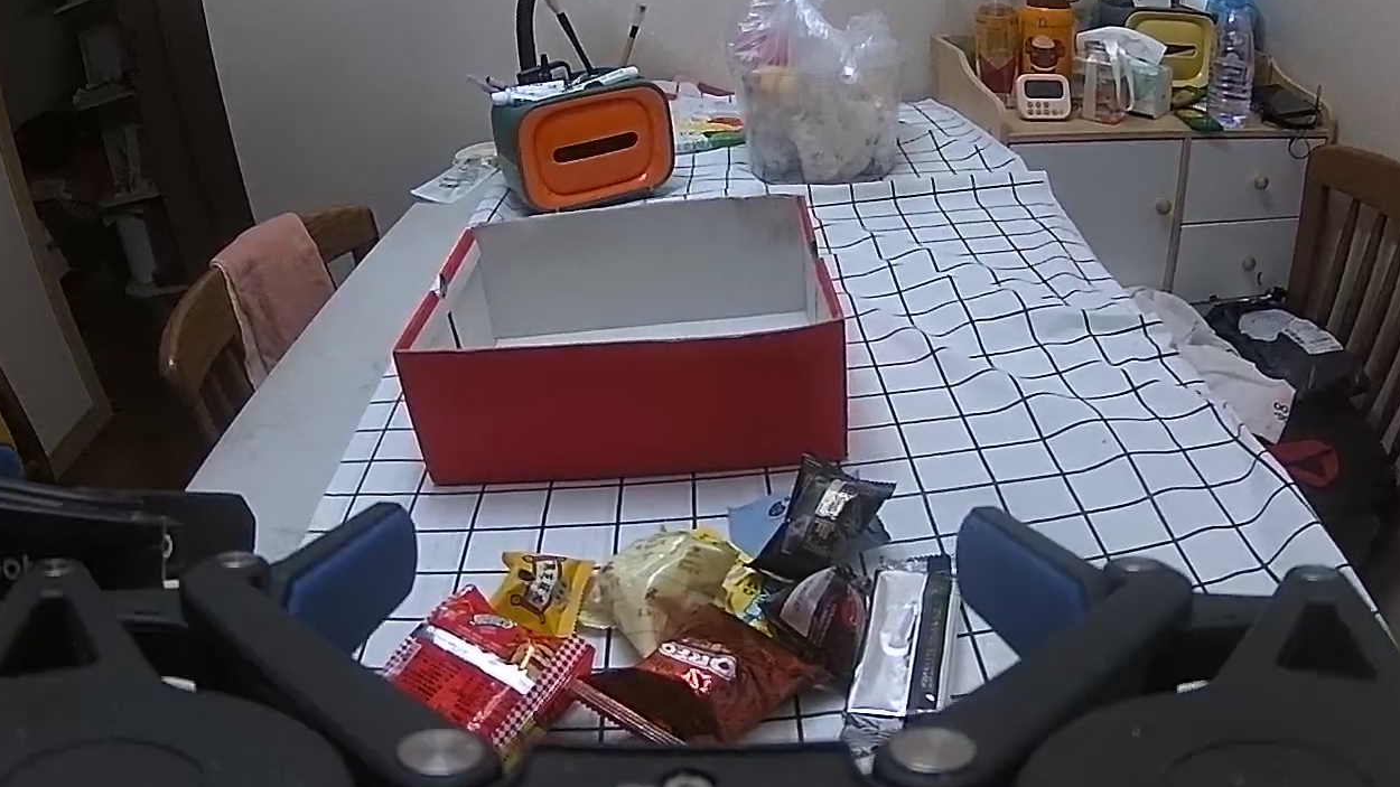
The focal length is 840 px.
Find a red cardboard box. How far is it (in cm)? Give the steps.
Position in the image: (636, 391)
Opposite edges: (394, 356), (845, 327)
Size in pixels = sqrt((845 - 394)**2 + (356 - 327)**2) = 452 px
Actual size ~ 27.1 cm
Depth = focal length * actual size / size in pixels = 840 * 27.1 / 452 = 50.4 cm
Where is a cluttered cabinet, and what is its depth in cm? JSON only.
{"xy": [1135, 131], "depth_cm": 101.3}
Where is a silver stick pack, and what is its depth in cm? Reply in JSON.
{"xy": [899, 643], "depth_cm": 36.7}
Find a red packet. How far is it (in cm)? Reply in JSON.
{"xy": [485, 665], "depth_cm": 34.5}
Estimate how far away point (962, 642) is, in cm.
38.5
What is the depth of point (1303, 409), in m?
0.897
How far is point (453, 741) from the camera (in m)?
0.057
